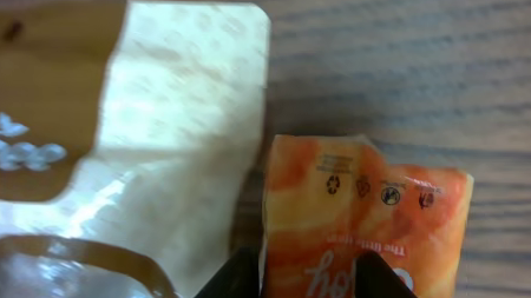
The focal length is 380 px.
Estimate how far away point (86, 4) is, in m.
0.122
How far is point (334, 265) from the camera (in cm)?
8.6
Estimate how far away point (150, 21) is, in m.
0.118
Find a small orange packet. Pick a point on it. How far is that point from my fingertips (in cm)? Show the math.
Where the fingertips would meet: at (311, 269), depth ≈ 9.5 cm
Small orange packet: at (353, 205), depth ≈ 8.7 cm
Forward = object depth - fingertip depth = 8.7 - 9.5 = -0.8 cm
Right of the fingertips ≈ 1.0 cm
Down from the fingertips ≈ -1.7 cm
Straight-line distance = √(forward² + right² + down²) = √((-0.8)² + 1.0² + (-1.7)²) = 2.1 cm
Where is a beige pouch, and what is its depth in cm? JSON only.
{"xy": [100, 99], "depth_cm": 10.5}
